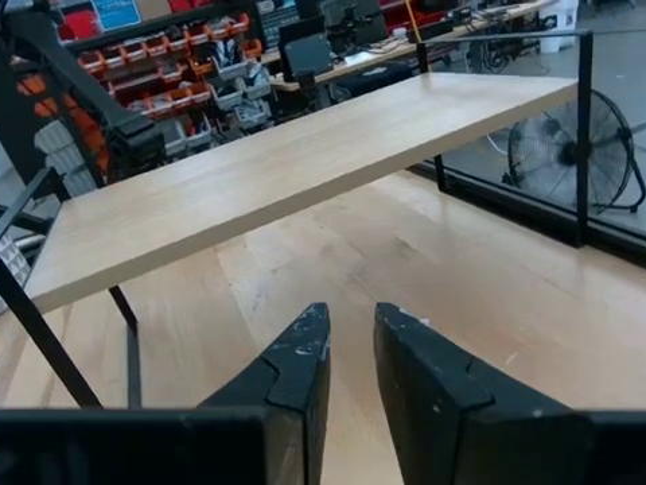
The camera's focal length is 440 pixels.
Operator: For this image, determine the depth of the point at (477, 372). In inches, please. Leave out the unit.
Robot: 2.7
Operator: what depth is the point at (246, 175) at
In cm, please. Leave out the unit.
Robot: 32.8
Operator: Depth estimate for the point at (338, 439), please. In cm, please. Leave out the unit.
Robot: 27.9
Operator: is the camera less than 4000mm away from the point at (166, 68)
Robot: yes
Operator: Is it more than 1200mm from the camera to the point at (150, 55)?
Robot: yes
